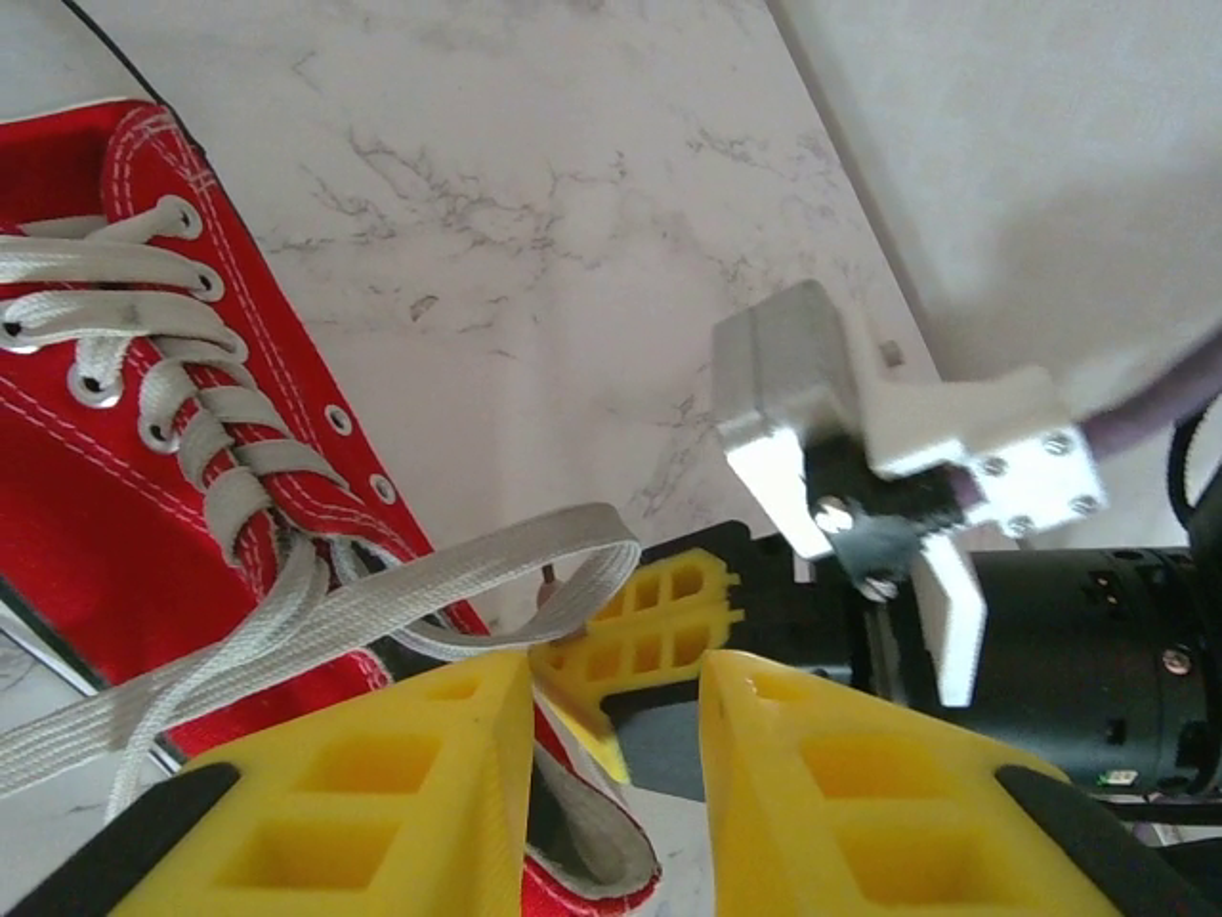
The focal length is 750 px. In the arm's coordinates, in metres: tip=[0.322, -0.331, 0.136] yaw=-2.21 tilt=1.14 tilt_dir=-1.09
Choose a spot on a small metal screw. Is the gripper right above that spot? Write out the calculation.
Small metal screw: at (1177, 660)
Going straight down, the gripper lands at: (262, 737)
Error right in the picture ~ 0.123 m
Error up in the picture ~ 0.014 m
Picture right, in the arm's axes = (cos(yaw), sin(yaw)) = (cos(-2.21), sin(-2.21)) = (-0.597, -0.803)
Picture up, in the arm's axes = (-sin(yaw), cos(yaw)) = (0.803, -0.597)
Move = error right * picture right + error up * picture up = 0.123 * (-0.597, -0.803) + 0.014 * (0.803, -0.597) = (-0.062, -0.107) m
New position = tip + move = (0.322, -0.331) + (-0.062, -0.107) = (0.260, -0.438) m
Distance to move = sqrt((-0.062)**2 + (-0.107)**2) = 0.124 m
Lined up (within 0.02 m)? 0.124 >= 0.02, so no
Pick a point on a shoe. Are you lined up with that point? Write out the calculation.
Shoe: at (184, 440)
Going straight down, the gripper lands at: (262, 737)
Error right in the picture ~ -0.043 m
Error up in the picture ~ 0.046 m
Picture right, in the arm's axes = (cos(yaw), sin(yaw)) = (cos(-2.21), sin(-2.21)) = (-0.597, -0.803)
Picture up, in the arm's axes = (-sin(yaw), cos(yaw)) = (0.803, -0.597)
Move = error right * picture right + error up * picture up = -0.043 * (-0.597, -0.803) + 0.046 * (0.803, -0.597) = (0.063, 0.007) m
New position = tip + move = (0.322, -0.331) + (0.063, 0.007) = (0.385, -0.324) m
Distance to move = sqrt(0.063**2 + 0.007**2) = 0.063 m
Lined up (within 0.02 m)? 0.063 >= 0.02, so no
